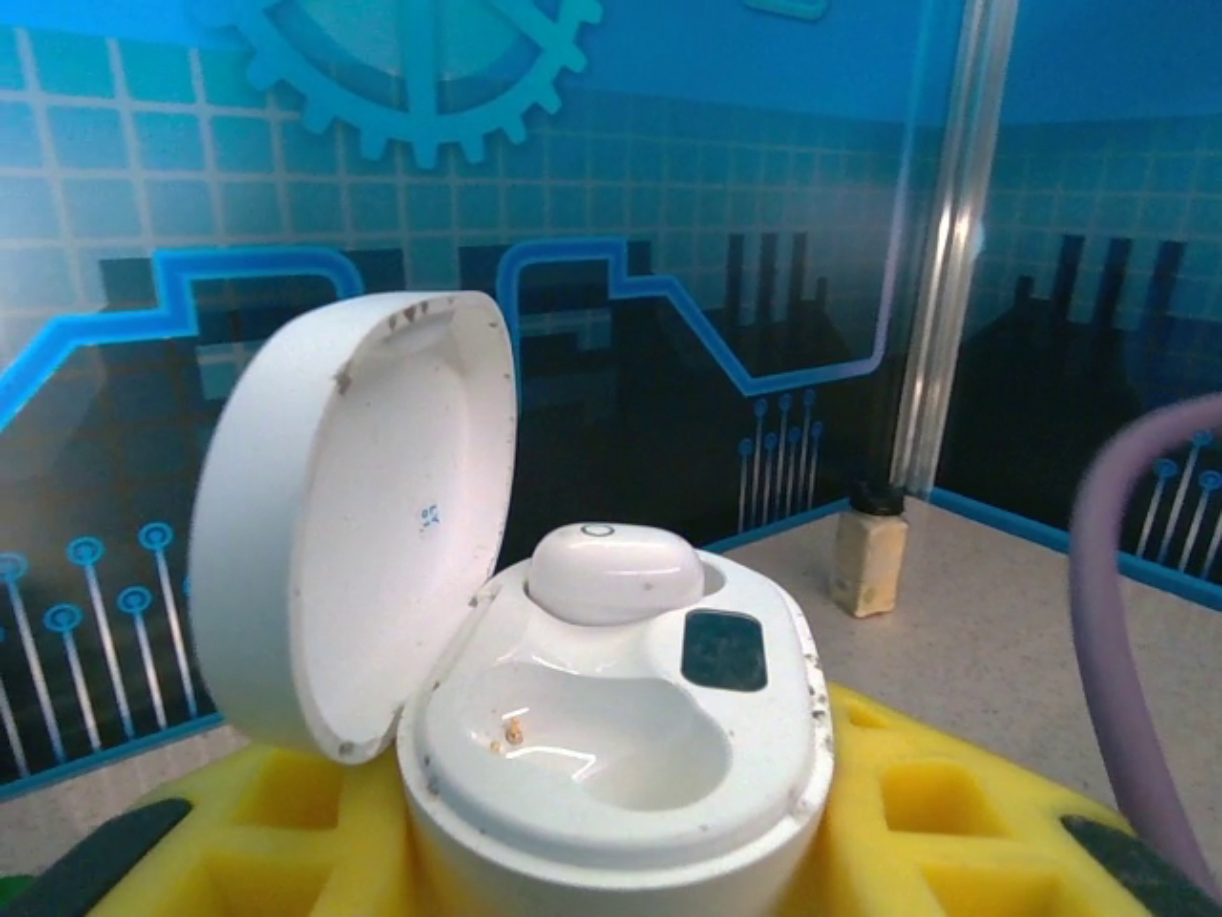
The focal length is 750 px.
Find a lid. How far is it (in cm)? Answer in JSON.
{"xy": [875, 497], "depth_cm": 59.7}
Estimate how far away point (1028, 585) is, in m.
0.675
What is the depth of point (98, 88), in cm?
38.5
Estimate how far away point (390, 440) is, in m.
0.081
